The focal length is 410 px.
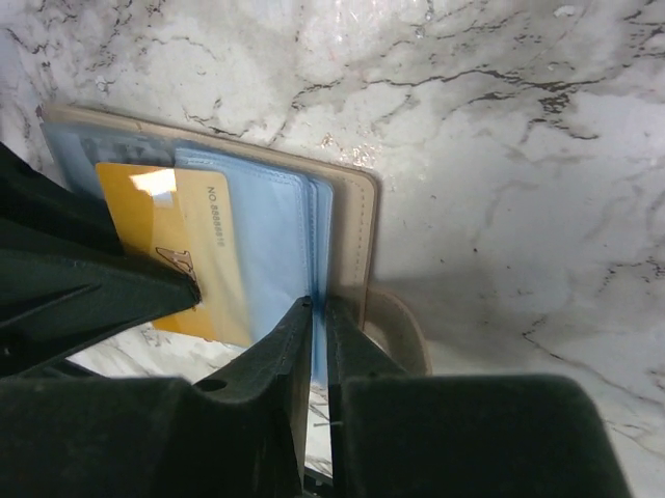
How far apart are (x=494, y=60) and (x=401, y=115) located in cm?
2.6

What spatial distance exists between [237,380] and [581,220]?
0.285 ft

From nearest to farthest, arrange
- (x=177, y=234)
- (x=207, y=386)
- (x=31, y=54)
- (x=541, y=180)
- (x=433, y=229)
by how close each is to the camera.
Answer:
(x=207, y=386) < (x=541, y=180) < (x=433, y=229) < (x=177, y=234) < (x=31, y=54)

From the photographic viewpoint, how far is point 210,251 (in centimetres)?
16.1

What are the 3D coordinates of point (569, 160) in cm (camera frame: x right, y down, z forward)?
(5.4, -2.1, 9.3)

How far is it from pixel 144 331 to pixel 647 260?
0.262 meters

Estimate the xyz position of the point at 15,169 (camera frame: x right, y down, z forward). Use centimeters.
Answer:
(-12.7, -3.3, 16.0)

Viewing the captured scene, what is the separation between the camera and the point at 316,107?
0.121 m

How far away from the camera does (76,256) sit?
5.93 inches

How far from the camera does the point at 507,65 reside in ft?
0.299

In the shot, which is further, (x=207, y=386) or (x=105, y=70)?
(x=105, y=70)

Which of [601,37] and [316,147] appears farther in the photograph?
[316,147]

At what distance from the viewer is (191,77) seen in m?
0.140

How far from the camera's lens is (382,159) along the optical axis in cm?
11.8

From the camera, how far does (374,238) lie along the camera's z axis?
132 mm

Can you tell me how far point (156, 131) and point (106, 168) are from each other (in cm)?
2.6

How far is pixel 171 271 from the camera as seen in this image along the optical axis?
0.172 meters
